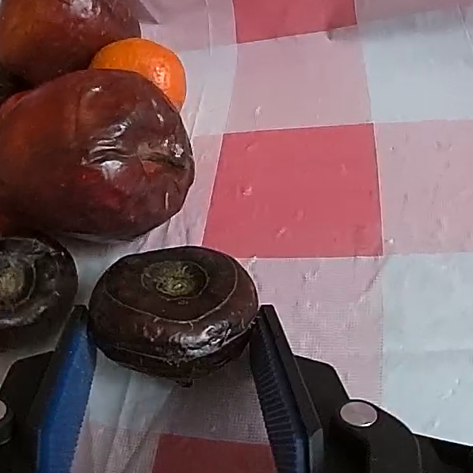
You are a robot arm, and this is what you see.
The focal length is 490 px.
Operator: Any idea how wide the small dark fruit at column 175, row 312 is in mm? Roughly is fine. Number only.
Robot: 38
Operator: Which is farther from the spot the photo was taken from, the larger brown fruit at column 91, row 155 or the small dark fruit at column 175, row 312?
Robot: larger brown fruit
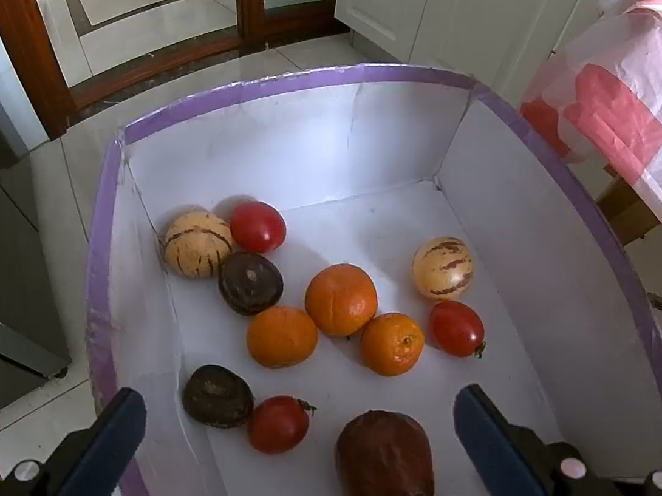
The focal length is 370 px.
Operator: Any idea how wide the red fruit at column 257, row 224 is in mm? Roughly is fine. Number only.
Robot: 36
